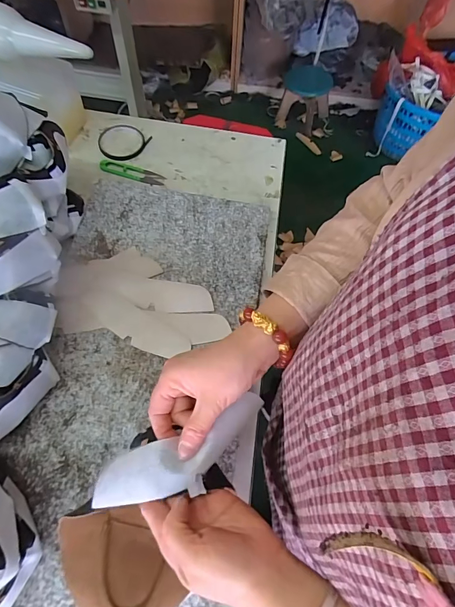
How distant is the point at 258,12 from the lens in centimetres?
147.0

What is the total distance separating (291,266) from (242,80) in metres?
1.765

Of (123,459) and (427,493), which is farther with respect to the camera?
(123,459)

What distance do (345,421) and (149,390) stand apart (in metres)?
0.330

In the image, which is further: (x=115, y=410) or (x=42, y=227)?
(x=115, y=410)

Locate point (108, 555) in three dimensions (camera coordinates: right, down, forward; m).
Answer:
(-0.119, 0.252, 0.366)

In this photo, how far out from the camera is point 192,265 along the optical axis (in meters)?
0.565

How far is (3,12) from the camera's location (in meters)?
0.531

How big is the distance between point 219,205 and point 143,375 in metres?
0.308

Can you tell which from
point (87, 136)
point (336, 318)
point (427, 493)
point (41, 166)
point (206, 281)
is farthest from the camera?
point (87, 136)

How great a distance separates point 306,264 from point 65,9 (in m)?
2.041

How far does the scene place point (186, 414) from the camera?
33.1 cm

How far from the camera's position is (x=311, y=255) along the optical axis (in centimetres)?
33.4

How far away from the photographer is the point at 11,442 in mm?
445

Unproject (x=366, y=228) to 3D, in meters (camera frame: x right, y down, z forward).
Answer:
(0.122, -0.065, 0.321)

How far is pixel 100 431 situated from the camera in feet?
1.492

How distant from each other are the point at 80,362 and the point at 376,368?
41.8cm

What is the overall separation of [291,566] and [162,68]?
6.522 ft

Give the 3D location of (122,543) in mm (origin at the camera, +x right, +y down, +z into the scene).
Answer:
(-106, 242, 370)

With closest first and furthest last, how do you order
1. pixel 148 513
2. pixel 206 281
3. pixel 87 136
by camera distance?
pixel 148 513 → pixel 206 281 → pixel 87 136

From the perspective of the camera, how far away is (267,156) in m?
0.702

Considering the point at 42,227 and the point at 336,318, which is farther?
the point at 42,227

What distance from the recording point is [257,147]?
0.713 metres
